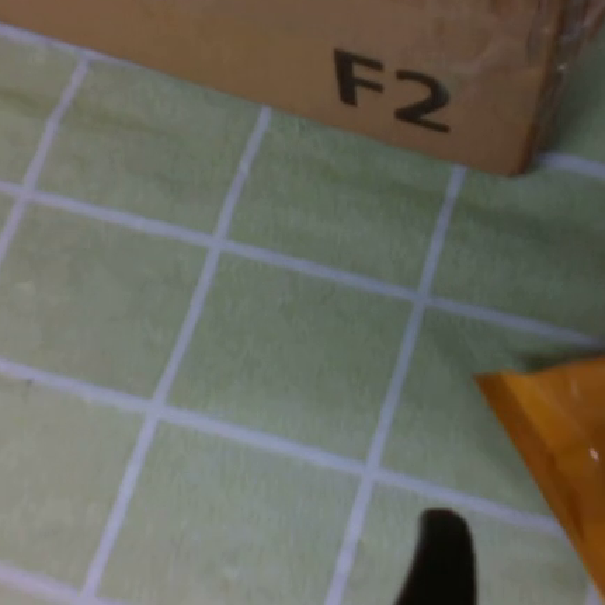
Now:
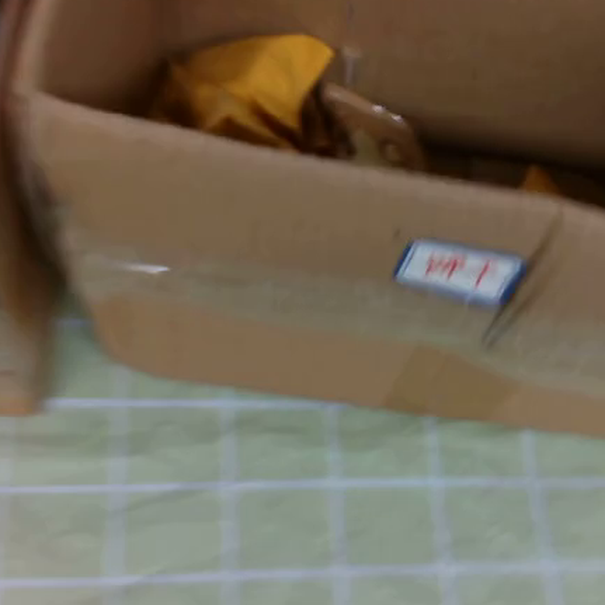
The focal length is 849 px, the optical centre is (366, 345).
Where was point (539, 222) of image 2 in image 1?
out of view
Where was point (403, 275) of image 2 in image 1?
out of view
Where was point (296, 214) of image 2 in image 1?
out of view
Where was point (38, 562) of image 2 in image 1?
[476, 444]
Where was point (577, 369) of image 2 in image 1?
out of view
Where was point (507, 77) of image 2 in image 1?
out of view
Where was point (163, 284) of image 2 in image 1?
out of view
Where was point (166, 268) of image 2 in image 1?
out of view
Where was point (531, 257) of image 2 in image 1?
out of view
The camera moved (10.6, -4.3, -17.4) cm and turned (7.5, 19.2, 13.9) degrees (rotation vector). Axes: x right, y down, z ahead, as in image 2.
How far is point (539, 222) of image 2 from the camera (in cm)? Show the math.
Same point in image 1: out of view, so can't triangulate
Estimated depth ~ 23.6 cm
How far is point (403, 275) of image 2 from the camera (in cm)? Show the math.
Same point in image 1: out of view, so can't triangulate
Estimated depth ~ 27.3 cm
